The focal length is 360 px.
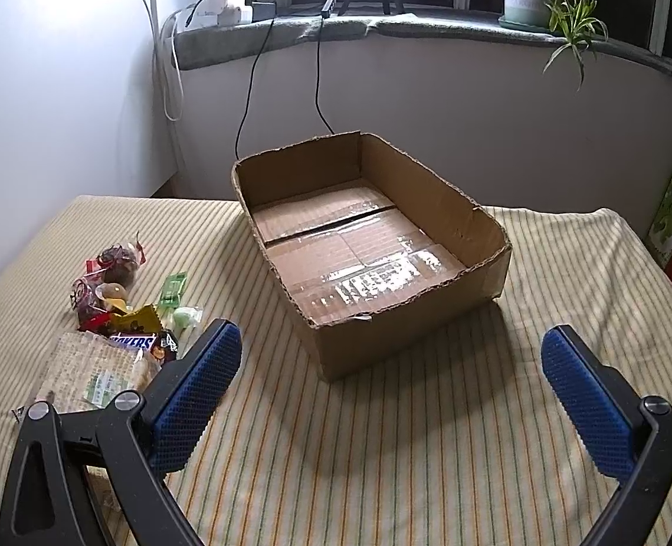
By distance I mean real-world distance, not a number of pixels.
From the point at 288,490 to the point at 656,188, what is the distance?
908 mm

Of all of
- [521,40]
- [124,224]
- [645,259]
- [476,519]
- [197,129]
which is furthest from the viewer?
[197,129]

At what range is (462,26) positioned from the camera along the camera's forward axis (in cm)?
48.6

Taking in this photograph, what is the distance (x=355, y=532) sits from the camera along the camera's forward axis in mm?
168

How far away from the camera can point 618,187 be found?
606 mm

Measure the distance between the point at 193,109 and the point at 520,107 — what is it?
2.165ft

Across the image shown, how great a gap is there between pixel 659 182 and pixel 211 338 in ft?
3.012

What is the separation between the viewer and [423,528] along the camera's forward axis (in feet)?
0.544

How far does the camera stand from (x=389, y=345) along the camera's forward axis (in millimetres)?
243

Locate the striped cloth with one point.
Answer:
(386, 468)

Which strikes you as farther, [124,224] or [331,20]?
[331,20]

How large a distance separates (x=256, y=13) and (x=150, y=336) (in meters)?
0.628

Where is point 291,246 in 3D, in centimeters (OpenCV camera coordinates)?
(-4.4, -2.5, 35.4)

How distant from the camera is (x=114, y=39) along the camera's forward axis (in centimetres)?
48.2

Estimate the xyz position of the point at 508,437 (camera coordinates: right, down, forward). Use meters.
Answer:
(0.106, 0.111, 0.199)

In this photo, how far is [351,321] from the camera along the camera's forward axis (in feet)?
0.678

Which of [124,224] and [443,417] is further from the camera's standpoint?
[124,224]

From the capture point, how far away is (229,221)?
1.319 feet

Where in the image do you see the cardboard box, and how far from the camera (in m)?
(369, 279), 0.315 m
